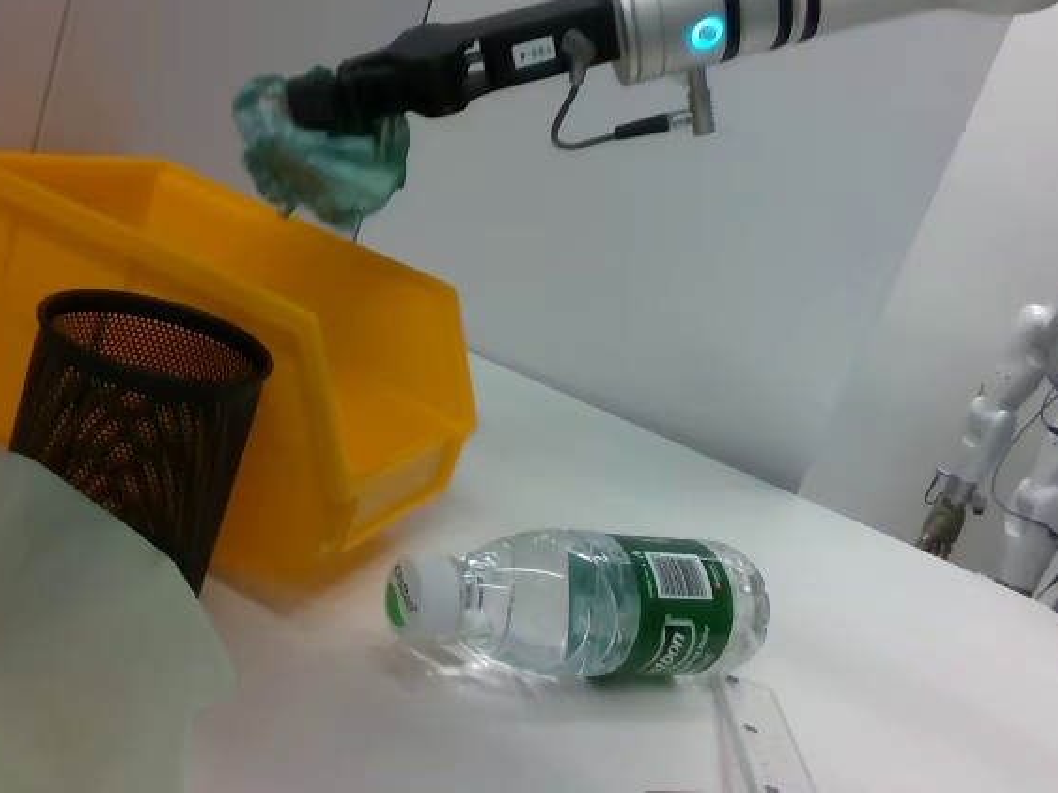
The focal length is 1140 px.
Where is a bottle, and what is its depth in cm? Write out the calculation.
Location: (557, 604)
Endpoints: (577, 532), (577, 675)
Size in the image = 675 − 532 = 143 px
Real size ≈ 5.7 cm
Depth = focal length × real size / size in the image = 1140 × 5.7 / 143 = 45.4 cm
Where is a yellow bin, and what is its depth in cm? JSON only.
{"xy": [365, 416], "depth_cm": 56.8}
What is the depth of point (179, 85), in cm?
62.8
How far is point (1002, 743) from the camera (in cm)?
56.5
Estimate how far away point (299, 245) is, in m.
0.577
